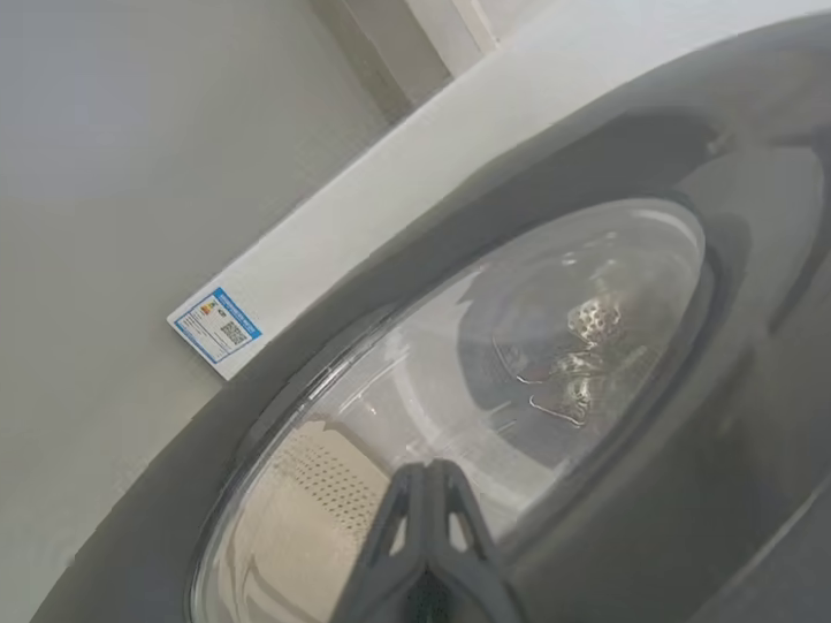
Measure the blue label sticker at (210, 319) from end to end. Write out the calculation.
Actual size ≈ 6.3 cm
Endpoints: (196, 303), (236, 350)
Size in pixels = √((236 − 196)² + (350 − 303)²) = 62 px
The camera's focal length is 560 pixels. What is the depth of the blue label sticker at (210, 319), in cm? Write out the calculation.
Distance = focal length × actual size ÷ size in pixels = 560 × 6.3 ÷ 62 = 56.9 cm
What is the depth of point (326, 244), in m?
0.497
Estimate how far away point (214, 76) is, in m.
0.794
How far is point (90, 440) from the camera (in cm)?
55.9
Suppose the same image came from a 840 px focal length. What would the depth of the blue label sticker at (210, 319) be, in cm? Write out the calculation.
Distance = focal length × actual size ÷ size in pixels = 840 × 6.3 ÷ 62 = 85.4 cm
